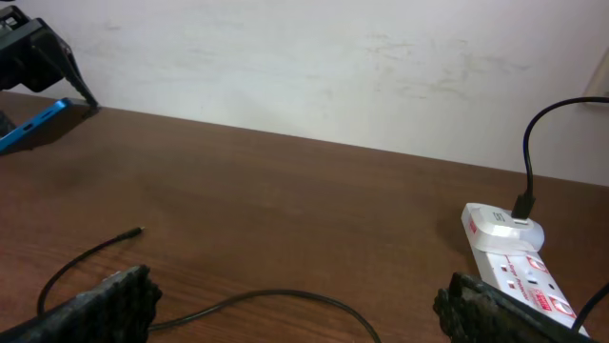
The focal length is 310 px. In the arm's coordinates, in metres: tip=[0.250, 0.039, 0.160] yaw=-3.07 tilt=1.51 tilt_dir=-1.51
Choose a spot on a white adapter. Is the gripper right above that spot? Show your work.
White adapter: pixel (506, 239)
Where the gripper would land: below the image
Error right in the image ≈ 0.229 m
Error up in the image ≈ 0.187 m
Image right, in the arm's axes = (cos(yaw), sin(yaw)) = (cos(-3.07), sin(-3.07)) = (-0.997, -0.072)
Image up, in the arm's axes = (-sin(yaw), cos(yaw)) = (0.072, -0.997)
Move = error right × image right + error up × image up = 0.229 × (-0.997, -0.072) + 0.187 × (0.072, -0.997) = (-0.215, -0.203) m
New position = tip + move = (0.250, 0.039) + (-0.215, -0.203) = (0.035, -0.164) m
Distance to move = √((-0.215)² + (-0.203)²) = 0.296 m
Lined up (within 0.02 m)? 0.296 ≥ 0.02, so no
